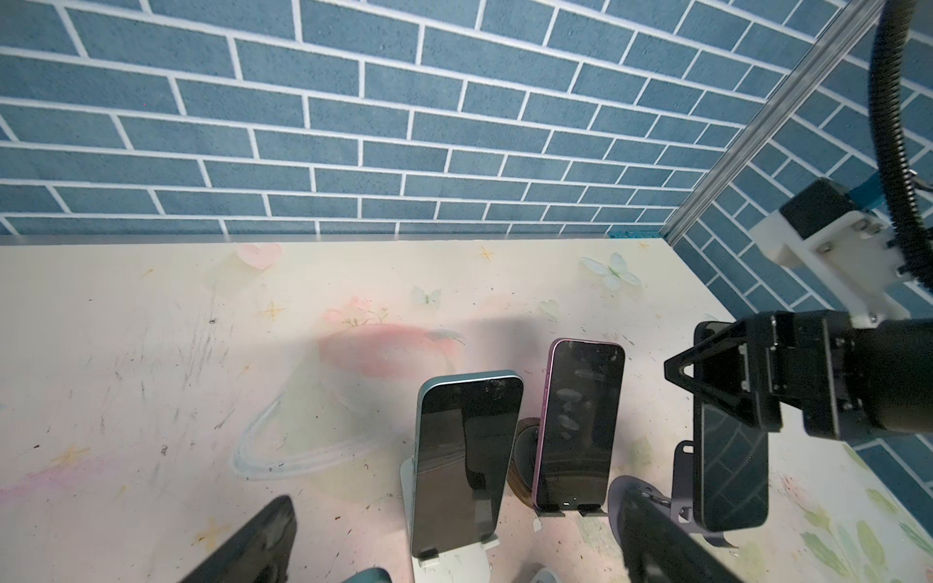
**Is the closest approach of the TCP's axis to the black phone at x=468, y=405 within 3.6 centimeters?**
No.

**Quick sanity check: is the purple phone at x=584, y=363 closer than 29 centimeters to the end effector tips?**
Yes.

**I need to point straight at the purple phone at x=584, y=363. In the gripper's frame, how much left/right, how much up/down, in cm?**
Right by 11.2 centimeters, down by 7.7 centimeters.

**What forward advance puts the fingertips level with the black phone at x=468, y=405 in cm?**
9.5 centimeters.

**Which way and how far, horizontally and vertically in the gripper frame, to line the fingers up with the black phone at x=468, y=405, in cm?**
Right by 0.8 centimeters, down by 5.3 centimeters.

